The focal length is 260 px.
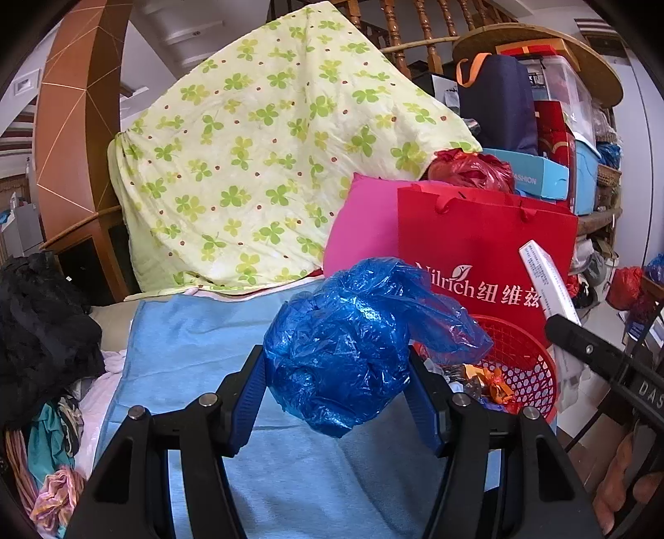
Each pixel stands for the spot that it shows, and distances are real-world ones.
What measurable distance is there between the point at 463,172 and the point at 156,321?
35.67 inches

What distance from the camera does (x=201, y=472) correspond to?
1.75 inches

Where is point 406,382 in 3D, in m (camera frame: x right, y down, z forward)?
(0.031, 0.041, 0.098)

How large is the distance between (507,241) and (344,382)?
0.359 m

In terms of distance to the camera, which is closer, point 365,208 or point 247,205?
point 365,208

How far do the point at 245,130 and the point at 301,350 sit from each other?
3.571ft

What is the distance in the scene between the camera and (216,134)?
2.803 ft

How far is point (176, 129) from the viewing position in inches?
31.21

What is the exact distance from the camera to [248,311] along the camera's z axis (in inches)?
29.64

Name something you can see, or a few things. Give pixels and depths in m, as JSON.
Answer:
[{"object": "crumpled blue plastic bag", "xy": [344, 344], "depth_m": 0.098}]

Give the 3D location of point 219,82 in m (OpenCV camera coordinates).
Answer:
(-0.492, -0.885, 0.771)

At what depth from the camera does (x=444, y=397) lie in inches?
2.98

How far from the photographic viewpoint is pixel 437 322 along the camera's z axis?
4.49 inches

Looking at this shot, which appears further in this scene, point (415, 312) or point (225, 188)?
point (225, 188)

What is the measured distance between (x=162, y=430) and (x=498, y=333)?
17.83 inches

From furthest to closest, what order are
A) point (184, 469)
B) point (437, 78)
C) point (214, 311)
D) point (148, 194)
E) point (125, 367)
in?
point (437, 78) → point (148, 194) → point (214, 311) → point (125, 367) → point (184, 469)

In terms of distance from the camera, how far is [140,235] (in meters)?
0.874

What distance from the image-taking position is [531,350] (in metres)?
0.307
